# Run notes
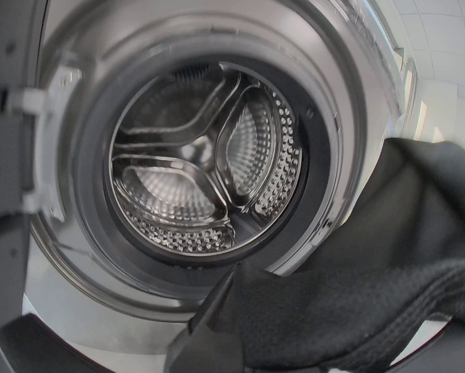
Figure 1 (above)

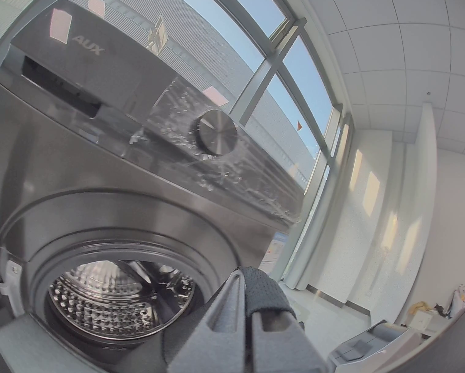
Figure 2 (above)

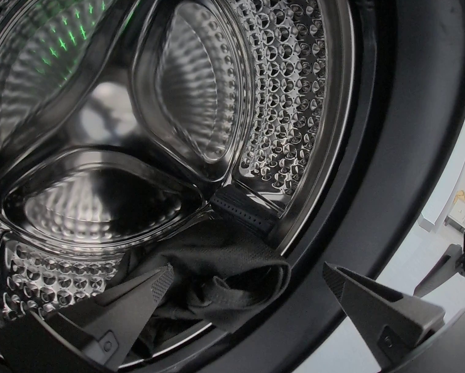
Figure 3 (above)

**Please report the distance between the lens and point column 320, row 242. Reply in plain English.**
It's roughly 119 millimetres from the lens.

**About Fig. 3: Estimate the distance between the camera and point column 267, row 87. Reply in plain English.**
Its depth is about 255 millimetres.

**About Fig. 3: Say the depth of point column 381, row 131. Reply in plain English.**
The depth is 76 millimetres.

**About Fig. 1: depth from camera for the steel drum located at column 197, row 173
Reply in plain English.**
The camera is 440 millimetres from the steel drum located at column 197, row 173.

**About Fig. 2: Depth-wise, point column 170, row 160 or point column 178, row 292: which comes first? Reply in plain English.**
I'd say point column 170, row 160.

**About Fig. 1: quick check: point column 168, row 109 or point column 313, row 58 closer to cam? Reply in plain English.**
Point column 313, row 58 is nearer the lens.

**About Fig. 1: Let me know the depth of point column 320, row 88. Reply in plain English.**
Estimated at 146 millimetres.

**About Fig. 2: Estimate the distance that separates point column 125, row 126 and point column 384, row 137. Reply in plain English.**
Somewhere around 3294 millimetres.

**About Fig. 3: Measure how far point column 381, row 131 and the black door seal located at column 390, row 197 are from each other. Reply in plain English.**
~45 millimetres

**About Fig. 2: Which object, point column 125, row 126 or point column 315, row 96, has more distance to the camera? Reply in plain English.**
The farther one is point column 315, row 96.

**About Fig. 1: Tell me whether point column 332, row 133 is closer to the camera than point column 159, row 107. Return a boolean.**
True

